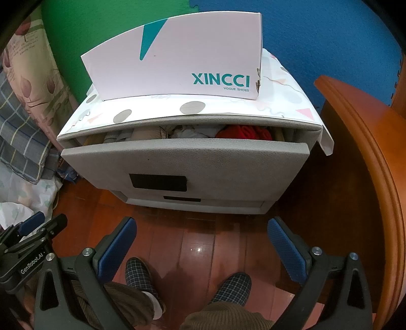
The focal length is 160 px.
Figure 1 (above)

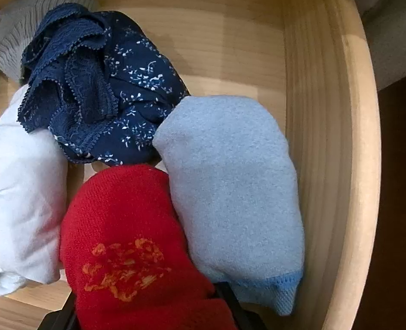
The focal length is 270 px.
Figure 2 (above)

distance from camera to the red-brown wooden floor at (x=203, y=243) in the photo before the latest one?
56.8 centimetres
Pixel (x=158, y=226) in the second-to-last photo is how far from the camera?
61.7 centimetres
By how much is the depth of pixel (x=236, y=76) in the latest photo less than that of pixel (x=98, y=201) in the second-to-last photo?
53.5 centimetres
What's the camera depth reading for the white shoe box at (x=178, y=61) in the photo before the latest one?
17.7 centimetres
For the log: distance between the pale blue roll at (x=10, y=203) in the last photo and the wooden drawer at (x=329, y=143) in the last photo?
12.7 centimetres
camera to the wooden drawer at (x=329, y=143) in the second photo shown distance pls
9.3 centimetres
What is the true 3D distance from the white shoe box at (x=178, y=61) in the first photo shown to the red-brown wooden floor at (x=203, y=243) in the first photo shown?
58.7 centimetres
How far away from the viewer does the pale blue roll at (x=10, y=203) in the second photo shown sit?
8.6 centimetres
